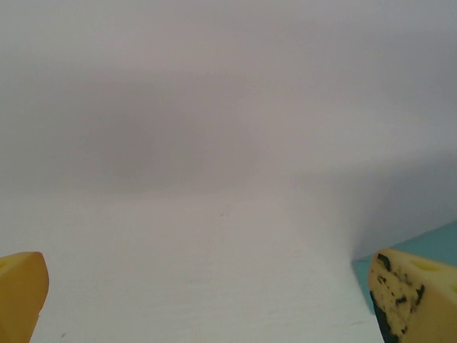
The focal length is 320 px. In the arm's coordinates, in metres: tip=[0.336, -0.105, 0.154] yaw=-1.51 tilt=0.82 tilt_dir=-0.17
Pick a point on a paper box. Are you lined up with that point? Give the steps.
Paper box: pixel (445, 238)
Where the gripper would land if lowered straight down: (161, 263)
Offset right in the picture ≈ 0.245 m
Offset up in the picture ≈ 0.020 m
Picture right, in the arm's axes = (cos(yaw), sin(yaw)) = (cos(-1.51), sin(-1.51)) = (0.061, -0.998)
Picture up, in the arm's axes = (-sin(yaw), cos(yaw)) = (0.998, 0.061)
Move = offset right × picture right + offset up × picture up = 0.245 × (0.061, -0.998) + 0.020 × (0.998, 0.061) = (0.035, -0.243) m
New position = tip + move = (0.336, -0.105) + (0.035, -0.243) = (0.371, -0.348) m
Length of the move = √(0.035² + (-0.243)²) = 0.246 m
Lined up (within 0.02 m)? 0.246 ≥ 0.02, so no
